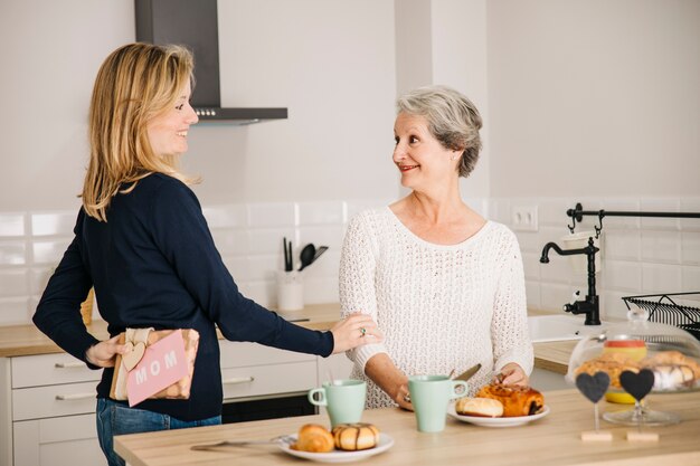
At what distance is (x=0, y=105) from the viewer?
3912 millimetres

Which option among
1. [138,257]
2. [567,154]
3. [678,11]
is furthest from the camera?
[567,154]

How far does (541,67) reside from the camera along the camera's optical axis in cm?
400

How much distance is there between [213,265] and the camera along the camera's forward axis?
1962mm

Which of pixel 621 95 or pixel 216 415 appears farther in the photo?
pixel 621 95

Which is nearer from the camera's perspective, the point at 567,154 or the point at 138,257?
the point at 138,257

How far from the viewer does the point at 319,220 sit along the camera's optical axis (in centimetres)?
442

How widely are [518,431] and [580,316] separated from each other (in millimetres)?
2036

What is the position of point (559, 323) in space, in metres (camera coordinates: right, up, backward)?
(0.79, -0.34, -3.77)

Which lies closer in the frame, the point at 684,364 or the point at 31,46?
the point at 684,364

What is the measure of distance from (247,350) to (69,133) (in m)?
1.15

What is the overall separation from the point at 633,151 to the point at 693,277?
53 cm

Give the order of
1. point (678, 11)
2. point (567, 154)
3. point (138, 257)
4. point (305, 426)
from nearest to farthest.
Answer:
point (305, 426), point (138, 257), point (678, 11), point (567, 154)

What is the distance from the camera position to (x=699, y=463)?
5.39 feet

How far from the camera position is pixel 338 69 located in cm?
448

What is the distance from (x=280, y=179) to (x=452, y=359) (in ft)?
6.81

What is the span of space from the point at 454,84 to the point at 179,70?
2.46 metres

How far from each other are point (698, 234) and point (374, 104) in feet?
5.90

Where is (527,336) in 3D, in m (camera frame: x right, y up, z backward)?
(0.43, -0.25, -2.46)

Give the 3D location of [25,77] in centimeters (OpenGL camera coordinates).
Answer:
(-127, 61, -394)

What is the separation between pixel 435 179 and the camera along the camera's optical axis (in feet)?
8.11

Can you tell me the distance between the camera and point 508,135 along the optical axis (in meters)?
4.26

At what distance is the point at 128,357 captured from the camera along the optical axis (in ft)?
6.35
